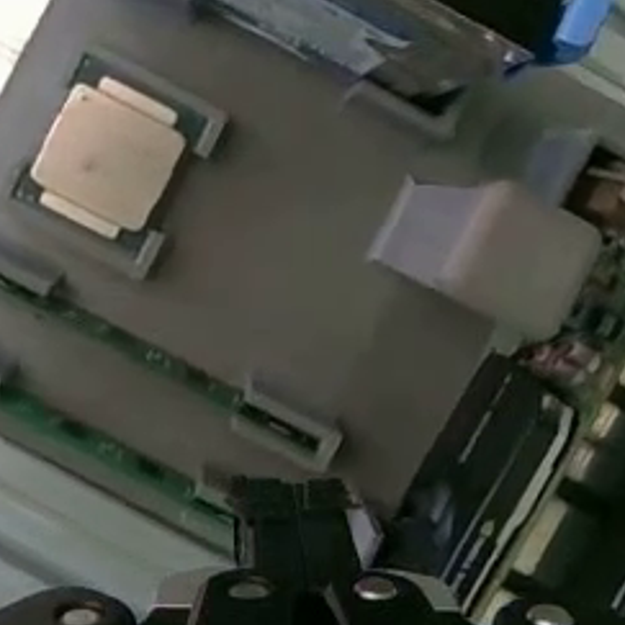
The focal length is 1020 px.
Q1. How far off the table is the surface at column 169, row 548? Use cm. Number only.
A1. 0.0

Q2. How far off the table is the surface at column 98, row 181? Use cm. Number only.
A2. 2.2

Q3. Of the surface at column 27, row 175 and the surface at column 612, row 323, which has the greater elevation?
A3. surface at column 612, row 323

